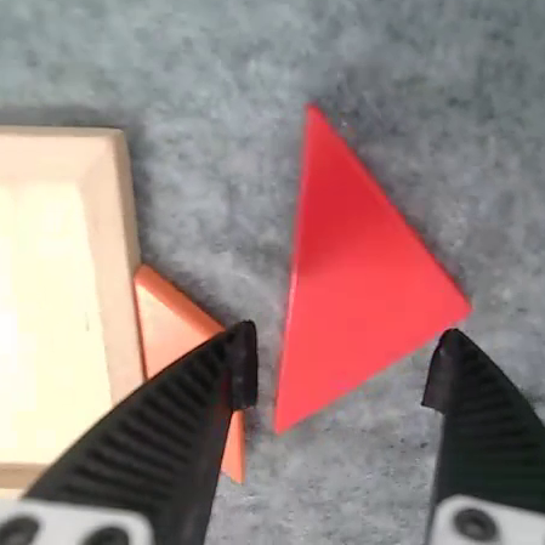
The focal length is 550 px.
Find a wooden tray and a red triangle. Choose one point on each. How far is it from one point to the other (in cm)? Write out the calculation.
Wooden tray: pixel (20, 254), depth ≈ 15.1 cm
Red triangle: pixel (370, 295), depth ≈ 15.0 cm
Offset in the image plane ≈ 9.6 cm
Depth offset = 15.1 - 15.0 = 0.1 cm
Distance = √(offset in the image plane² + depth offset²) = √(9.6² + 0.1²) = 9.6 cm
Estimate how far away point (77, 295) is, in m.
0.156
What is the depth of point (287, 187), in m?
0.143
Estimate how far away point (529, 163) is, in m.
0.138
